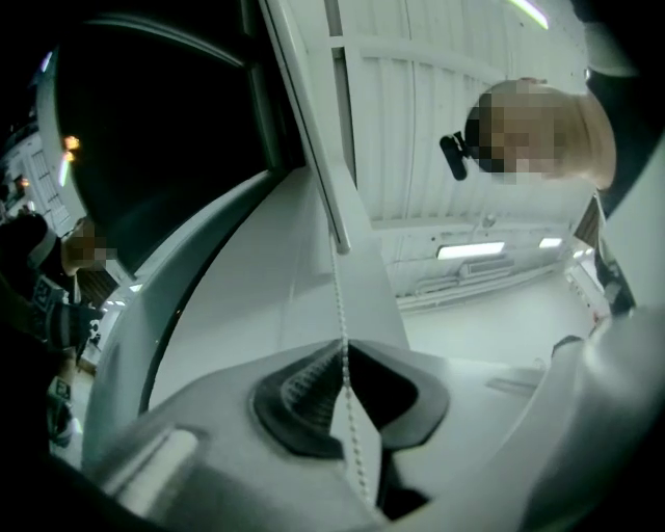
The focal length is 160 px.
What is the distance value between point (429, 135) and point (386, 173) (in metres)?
0.560

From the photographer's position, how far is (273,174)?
0.910 meters

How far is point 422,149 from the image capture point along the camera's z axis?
3.816 feet

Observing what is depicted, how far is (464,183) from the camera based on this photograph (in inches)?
53.30

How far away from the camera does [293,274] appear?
234 mm

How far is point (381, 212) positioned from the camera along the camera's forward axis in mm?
1610

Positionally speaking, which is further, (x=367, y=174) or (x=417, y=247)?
(x=417, y=247)

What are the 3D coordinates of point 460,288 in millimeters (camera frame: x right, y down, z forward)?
(2061, 390, 2236)

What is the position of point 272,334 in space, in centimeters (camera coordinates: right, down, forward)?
(-7.7, 8.1, 16.6)

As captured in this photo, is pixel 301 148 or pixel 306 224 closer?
pixel 306 224

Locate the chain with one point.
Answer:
(340, 302)

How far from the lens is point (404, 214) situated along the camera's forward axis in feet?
5.341

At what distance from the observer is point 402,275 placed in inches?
92.53

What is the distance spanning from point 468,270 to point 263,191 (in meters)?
2.950

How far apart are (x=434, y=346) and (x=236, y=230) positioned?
284.9cm

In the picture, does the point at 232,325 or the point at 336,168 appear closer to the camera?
the point at 232,325

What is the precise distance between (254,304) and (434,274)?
2781 millimetres

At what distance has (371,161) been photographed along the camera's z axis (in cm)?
125.4
